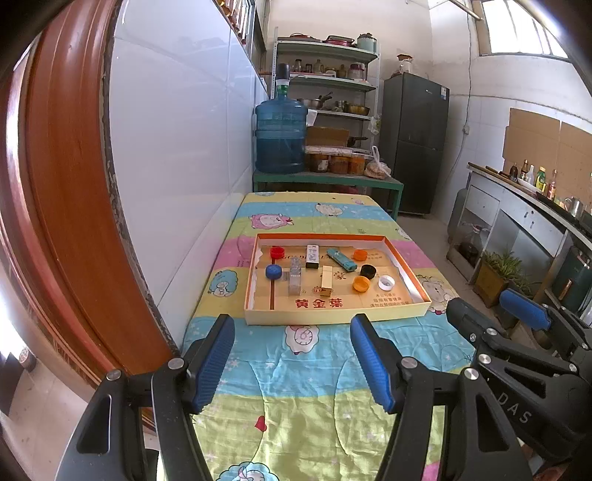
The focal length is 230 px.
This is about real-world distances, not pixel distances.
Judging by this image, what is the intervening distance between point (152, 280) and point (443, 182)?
8.611 feet

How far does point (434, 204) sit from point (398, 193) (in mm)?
1470

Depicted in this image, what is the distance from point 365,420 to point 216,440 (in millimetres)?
167

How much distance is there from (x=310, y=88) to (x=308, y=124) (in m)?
1.083

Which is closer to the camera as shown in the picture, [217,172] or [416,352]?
[416,352]

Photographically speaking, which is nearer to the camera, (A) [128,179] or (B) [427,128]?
(A) [128,179]

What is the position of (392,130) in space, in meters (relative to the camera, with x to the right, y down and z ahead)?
(0.945, -1.213, 1.763)

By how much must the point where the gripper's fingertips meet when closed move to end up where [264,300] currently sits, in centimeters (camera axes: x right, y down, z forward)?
(-4.7, 3.3, 23.3)

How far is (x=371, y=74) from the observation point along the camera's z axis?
1708 mm

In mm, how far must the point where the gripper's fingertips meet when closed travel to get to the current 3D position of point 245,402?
168

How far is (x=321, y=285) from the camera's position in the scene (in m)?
0.372

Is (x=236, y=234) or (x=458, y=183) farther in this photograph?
(x=458, y=183)

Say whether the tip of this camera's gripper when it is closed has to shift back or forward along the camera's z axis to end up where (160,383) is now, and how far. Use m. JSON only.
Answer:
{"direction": "back", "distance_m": 0.073}

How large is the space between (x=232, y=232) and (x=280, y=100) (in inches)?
30.92

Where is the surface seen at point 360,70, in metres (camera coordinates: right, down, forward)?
(0.708, -1.975, 1.704)

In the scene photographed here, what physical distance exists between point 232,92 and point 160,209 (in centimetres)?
48.6

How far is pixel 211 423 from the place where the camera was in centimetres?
19.2

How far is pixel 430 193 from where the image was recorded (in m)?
2.026

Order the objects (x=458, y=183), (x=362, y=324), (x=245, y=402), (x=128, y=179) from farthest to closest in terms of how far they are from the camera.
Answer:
(x=458, y=183), (x=245, y=402), (x=128, y=179), (x=362, y=324)

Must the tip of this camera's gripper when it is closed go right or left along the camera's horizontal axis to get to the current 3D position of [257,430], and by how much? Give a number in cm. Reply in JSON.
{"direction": "left", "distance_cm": 3.9}

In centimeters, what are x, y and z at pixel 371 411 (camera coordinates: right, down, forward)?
(9.2, 18.0, 21.2)

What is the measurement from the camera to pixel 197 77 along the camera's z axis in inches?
10.49

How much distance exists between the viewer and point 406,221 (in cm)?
203.0

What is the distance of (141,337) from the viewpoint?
0.652 feet

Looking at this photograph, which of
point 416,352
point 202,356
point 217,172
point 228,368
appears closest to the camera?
point 202,356

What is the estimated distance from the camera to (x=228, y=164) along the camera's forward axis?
0.574 m

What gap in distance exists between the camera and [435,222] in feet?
6.780
